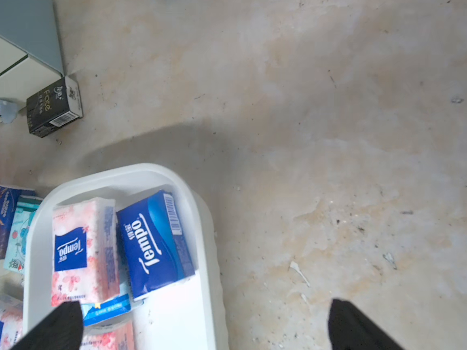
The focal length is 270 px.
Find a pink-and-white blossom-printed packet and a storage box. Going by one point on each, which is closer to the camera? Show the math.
Pink-and-white blossom-printed packet: pixel (86, 283), depth: about 20.7 cm
Storage box: pixel (54, 108), depth: about 31.5 cm
Compare the depths: 20.7 < 31.5
Answer: pink-and-white blossom-printed packet
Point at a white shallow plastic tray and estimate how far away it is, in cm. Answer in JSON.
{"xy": [181, 333], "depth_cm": 23.8}
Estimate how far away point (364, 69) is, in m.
0.228
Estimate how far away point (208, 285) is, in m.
0.177
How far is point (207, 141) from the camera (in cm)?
26.6
